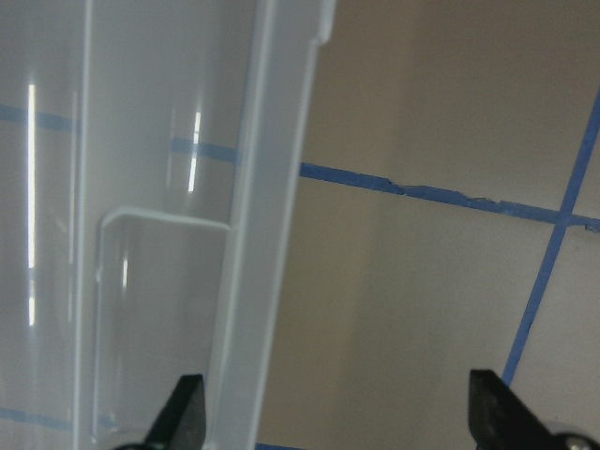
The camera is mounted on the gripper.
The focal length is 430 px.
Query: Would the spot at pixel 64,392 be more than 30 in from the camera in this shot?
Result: No
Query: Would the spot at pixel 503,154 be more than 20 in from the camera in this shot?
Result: No
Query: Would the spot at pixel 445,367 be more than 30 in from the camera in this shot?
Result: No
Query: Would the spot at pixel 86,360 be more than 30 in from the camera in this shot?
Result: No
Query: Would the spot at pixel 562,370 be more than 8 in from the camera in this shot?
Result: Yes
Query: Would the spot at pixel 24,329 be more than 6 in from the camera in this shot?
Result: Yes
